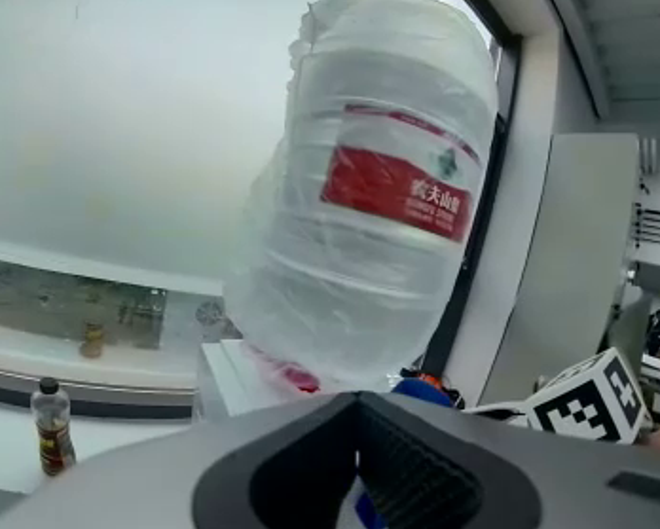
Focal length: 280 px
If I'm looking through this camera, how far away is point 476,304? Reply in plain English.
The depth is 1317 millimeters.
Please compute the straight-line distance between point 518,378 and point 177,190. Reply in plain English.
It comes to 1485 millimeters.
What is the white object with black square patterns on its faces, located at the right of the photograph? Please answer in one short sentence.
It is a cube bearing black-and-white visual markers.
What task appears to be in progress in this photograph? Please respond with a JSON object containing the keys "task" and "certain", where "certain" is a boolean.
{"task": "possibly approaching or handling a large plastic-wrapped water bottle with a gripper", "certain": false}
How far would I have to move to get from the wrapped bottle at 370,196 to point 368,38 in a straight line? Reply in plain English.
Around 159 millimeters.
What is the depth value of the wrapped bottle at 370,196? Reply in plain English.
Depth: 244 millimeters.
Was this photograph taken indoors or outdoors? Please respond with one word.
Indoors
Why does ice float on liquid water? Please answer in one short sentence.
Ice floats because it is less dense than liquid water.
